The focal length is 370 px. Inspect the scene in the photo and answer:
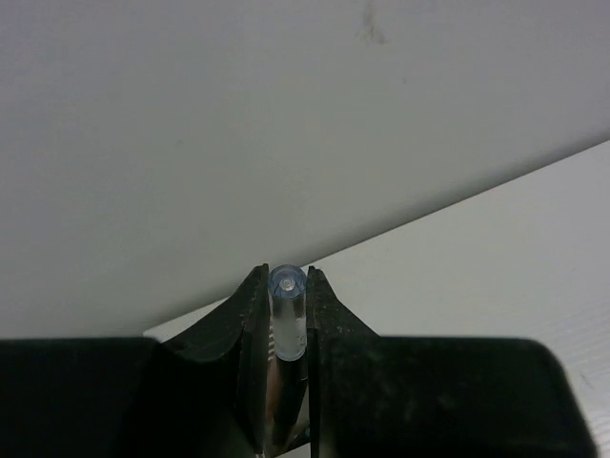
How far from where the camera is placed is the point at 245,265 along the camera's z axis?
0.350m

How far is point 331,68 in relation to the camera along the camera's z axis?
0.229 metres

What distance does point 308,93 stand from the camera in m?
0.237

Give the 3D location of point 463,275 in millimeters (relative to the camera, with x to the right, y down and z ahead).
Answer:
(135, 40, 324)

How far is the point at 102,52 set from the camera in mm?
186

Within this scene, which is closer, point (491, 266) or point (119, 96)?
point (119, 96)

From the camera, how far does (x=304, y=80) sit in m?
0.230

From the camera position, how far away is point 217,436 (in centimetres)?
6.4

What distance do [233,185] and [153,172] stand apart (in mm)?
55

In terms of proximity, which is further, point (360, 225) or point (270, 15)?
point (360, 225)

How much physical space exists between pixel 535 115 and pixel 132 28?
307 mm

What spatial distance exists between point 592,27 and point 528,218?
0.499 ft

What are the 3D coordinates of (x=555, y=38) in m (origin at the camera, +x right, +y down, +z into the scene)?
(0.174, -0.134, 0.260)

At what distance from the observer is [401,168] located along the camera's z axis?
314 millimetres

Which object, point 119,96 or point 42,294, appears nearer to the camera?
point 119,96

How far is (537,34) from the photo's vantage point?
0.833 ft

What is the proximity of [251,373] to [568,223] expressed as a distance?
34.3 centimetres

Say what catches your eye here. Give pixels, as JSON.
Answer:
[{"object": "clear cap", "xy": [287, 310]}]
